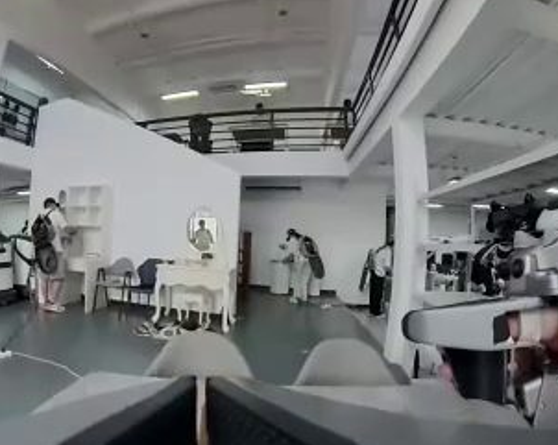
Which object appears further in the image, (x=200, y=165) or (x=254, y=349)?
(x=200, y=165)

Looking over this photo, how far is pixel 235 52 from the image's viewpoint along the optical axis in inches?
265.21

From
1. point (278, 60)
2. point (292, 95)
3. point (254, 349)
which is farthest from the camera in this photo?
point (292, 95)

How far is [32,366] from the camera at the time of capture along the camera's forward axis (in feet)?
4.890

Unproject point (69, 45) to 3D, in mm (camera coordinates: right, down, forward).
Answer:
(-4347, -4158, 4493)

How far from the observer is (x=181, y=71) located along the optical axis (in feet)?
23.539

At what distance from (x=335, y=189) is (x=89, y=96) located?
6.832 metres

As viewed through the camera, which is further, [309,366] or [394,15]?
[394,15]

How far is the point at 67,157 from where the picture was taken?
3.707 m

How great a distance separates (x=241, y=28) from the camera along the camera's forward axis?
232.51 inches

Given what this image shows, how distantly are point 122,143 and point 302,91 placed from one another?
6455mm

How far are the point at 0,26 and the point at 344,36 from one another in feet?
21.047

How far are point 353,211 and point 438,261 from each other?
3284 mm

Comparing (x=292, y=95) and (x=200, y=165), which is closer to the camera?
(x=200, y=165)

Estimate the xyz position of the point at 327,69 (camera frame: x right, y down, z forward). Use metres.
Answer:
(1.456, -4.099, 7.278)

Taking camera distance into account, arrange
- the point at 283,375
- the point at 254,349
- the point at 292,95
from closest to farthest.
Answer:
1. the point at 283,375
2. the point at 254,349
3. the point at 292,95

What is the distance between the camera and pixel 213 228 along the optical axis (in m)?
3.670

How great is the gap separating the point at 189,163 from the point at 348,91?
17.743ft

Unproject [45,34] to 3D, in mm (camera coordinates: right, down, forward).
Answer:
(-4429, -4084, 3803)

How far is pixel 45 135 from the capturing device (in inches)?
147.93

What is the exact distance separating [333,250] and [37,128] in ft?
20.776

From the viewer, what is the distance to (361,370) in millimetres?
917

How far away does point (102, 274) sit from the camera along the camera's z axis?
3438 millimetres
